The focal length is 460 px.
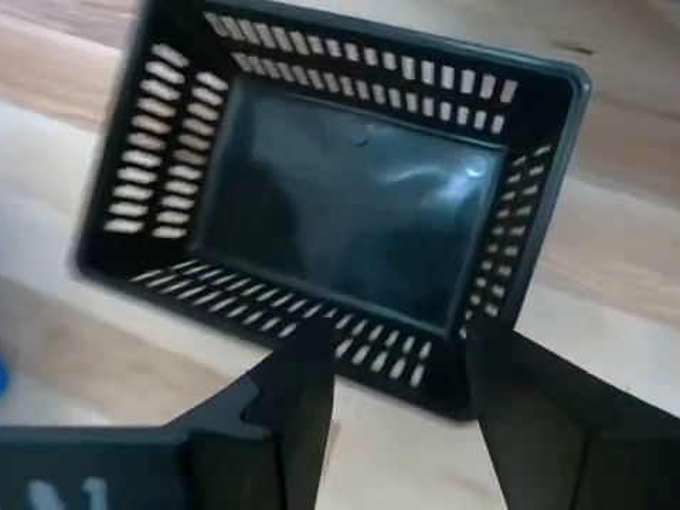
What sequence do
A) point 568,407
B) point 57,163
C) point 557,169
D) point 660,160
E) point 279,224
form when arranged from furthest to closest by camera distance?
point 57,163 > point 279,224 > point 660,160 > point 557,169 > point 568,407

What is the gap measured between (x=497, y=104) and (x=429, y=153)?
0.138 feet

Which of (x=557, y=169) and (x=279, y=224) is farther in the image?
(x=279, y=224)

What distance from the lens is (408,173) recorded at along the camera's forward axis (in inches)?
7.83

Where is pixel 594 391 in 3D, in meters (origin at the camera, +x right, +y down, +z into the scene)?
(0.038, 0.020, 0.066)

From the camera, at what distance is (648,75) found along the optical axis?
0.174 m

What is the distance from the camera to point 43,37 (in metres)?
0.254

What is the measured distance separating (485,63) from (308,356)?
10.7 centimetres

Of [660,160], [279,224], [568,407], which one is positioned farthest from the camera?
[279,224]

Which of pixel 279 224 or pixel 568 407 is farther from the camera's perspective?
pixel 279 224

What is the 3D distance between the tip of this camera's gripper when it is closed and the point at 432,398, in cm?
4.7

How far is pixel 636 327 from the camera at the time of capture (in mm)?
174

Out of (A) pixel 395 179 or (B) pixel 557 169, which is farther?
(A) pixel 395 179

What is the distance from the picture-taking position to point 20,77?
0.849 ft

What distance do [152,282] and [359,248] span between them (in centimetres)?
8.7

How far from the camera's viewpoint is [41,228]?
0.832 feet

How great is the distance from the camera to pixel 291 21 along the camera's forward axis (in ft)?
0.507

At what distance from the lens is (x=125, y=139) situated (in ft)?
0.575

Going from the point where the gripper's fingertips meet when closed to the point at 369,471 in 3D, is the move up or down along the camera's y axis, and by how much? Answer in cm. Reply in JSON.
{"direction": "down", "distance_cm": 7.7}

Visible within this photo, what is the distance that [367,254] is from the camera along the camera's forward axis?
20.4 cm

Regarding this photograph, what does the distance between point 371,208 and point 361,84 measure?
5.2 centimetres

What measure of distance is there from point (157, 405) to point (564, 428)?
214 millimetres

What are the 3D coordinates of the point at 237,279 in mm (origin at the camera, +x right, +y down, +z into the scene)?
(-46, 11, 208)

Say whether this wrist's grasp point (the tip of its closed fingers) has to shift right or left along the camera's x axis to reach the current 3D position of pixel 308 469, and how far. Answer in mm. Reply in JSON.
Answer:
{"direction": "left", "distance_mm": 20}

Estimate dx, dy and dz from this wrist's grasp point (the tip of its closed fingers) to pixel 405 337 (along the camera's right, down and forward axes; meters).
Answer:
(0.013, 0.015, 0.079)

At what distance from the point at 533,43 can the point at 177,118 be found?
152 mm

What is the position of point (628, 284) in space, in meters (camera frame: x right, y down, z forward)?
(0.114, 0.011, 0.176)
